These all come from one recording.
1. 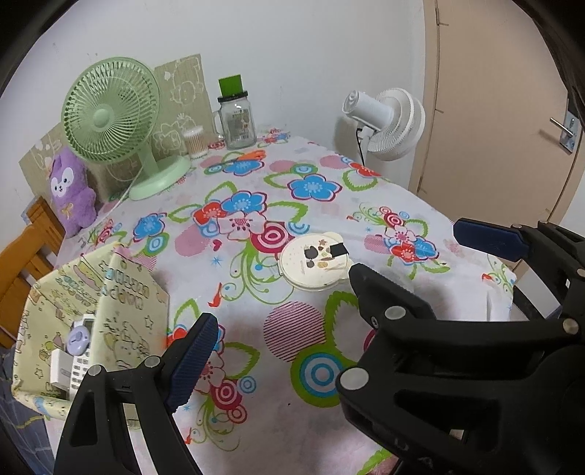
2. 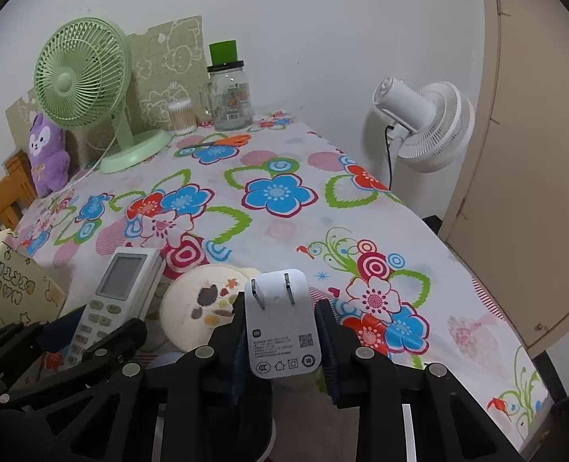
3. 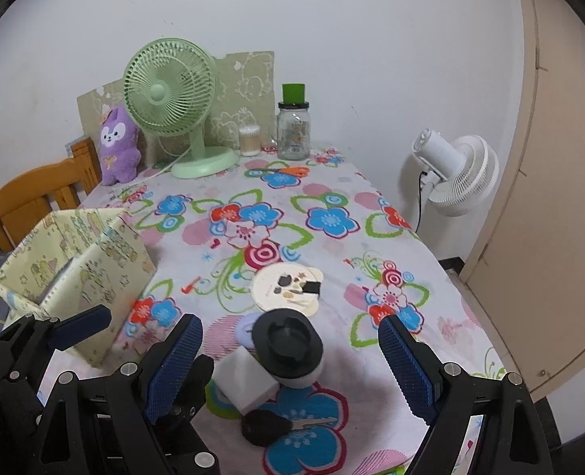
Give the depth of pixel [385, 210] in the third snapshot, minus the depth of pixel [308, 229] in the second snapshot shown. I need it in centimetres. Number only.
17.8
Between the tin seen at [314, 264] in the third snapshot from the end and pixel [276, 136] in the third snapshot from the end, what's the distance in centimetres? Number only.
43.7
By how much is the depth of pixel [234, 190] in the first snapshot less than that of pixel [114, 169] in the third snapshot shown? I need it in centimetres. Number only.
14.4
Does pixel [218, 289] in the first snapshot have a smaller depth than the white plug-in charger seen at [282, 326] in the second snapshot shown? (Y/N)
N
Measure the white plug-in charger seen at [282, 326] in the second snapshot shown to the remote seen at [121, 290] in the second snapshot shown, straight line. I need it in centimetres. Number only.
11.6
